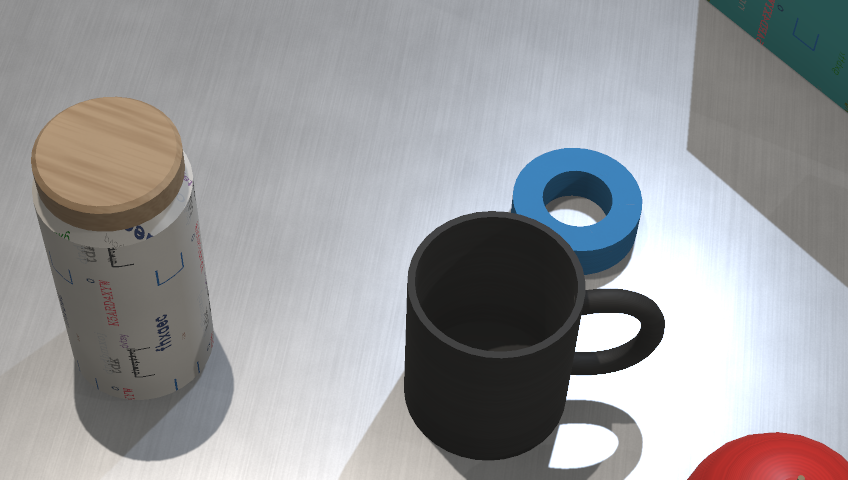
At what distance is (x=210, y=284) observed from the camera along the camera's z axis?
2.550 ft

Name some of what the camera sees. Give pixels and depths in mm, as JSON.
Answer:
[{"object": "mug", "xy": [501, 309], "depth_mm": 756}]

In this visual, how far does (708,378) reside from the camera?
2.477 ft

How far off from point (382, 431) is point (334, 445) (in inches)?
0.84

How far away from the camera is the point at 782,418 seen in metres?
0.74

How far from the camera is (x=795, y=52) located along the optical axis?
0.85m

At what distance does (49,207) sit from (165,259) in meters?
0.05

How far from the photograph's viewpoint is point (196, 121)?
32.79 inches

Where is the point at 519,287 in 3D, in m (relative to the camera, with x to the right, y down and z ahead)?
(0.041, 0.020, 0.738)

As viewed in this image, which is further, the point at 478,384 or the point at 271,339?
the point at 271,339

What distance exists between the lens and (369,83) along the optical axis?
85.0 centimetres

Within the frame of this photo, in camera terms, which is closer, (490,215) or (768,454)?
(768,454)

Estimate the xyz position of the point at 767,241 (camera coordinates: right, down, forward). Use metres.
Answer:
(0.159, 0.001, 0.800)

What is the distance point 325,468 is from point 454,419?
0.06m

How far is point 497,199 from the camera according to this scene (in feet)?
2.66

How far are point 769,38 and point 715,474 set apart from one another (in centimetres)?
28.9

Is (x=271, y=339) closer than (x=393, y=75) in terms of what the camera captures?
Yes

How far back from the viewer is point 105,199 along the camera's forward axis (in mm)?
633
